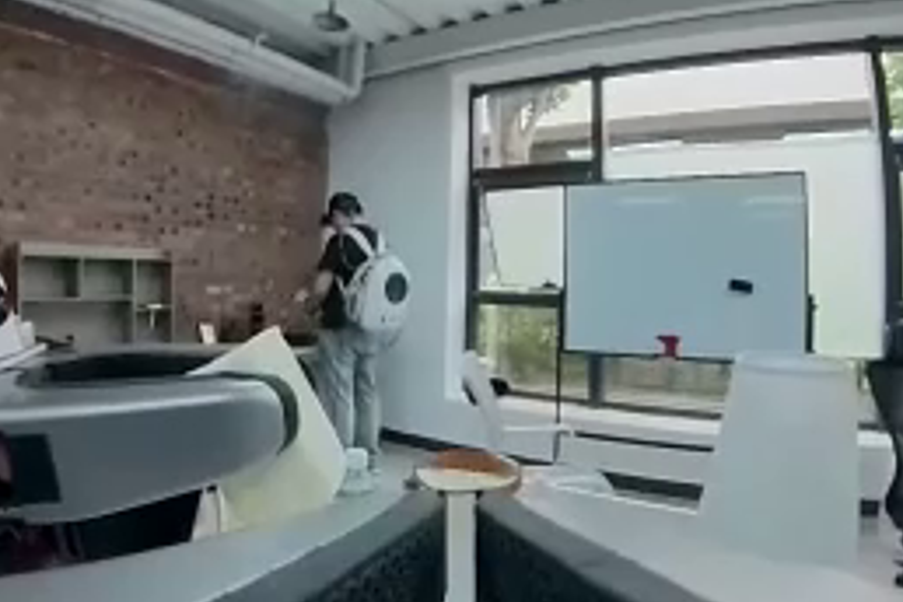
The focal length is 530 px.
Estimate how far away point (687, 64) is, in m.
3.123
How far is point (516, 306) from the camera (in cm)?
368.0
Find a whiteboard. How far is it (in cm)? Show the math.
Position in the image: (659, 253)
Edges: (568, 267), (806, 267)
Apparent span = 806 - 568 = 238 px
Real span ≈ 117.7 cm
Distance from the camera = focal length · real span / apparent span = 530 · 117.7 / 238 = 262.1 cm
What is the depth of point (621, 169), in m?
3.327
